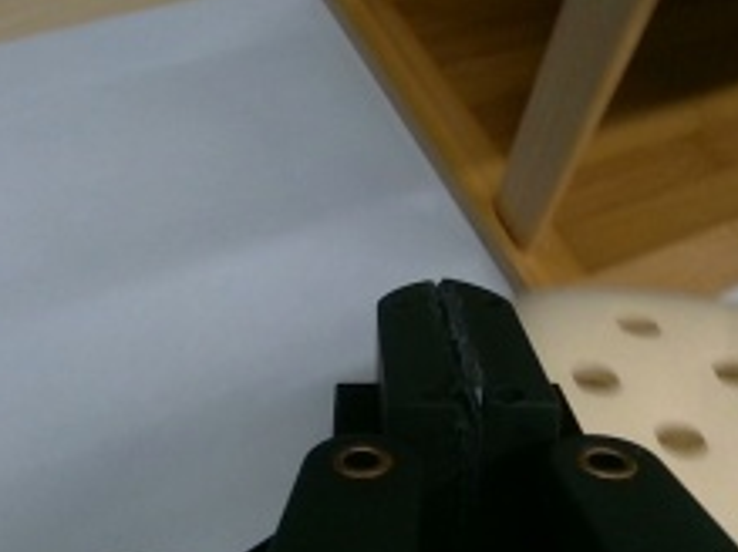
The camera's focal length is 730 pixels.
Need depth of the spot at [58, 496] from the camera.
18.5 cm.
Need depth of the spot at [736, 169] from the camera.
26.1 cm.
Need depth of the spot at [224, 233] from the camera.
23.3 cm.
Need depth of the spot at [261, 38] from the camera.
28.3 cm.
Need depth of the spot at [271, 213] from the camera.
23.9 cm.
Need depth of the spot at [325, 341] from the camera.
21.6 cm.
